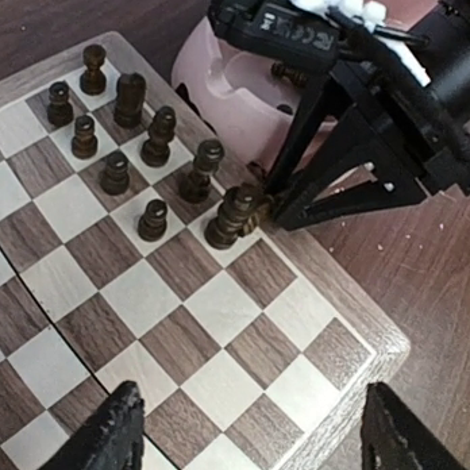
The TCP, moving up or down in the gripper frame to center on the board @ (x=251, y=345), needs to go 3 in down.
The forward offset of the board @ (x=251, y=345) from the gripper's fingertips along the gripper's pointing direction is 4 in.
